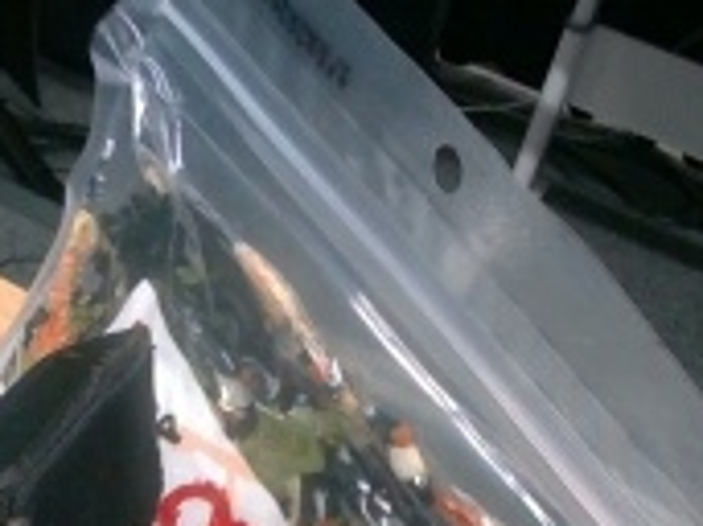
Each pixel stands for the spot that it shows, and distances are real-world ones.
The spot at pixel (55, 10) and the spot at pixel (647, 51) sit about 1.0m from each other.
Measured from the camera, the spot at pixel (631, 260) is 1.7m away.
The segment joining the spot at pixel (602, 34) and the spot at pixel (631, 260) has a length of 0.4m.
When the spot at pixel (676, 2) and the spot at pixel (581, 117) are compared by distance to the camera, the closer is the spot at pixel (676, 2).
